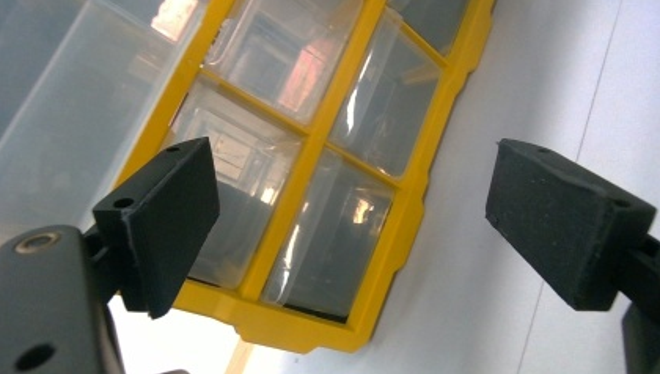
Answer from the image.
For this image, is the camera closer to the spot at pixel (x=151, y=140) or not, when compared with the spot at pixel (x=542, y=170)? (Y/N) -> N.
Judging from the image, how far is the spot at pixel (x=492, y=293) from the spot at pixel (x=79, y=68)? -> 27.0 centimeters.
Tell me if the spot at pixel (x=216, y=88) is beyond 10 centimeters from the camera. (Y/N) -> Y.
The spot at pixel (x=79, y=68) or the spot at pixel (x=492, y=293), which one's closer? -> The spot at pixel (x=79, y=68).
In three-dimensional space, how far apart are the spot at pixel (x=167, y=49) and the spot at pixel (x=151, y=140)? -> 5.4 centimeters.
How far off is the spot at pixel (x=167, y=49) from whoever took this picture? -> 19.7 centimeters.
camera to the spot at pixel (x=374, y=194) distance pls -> 28.0 centimeters.
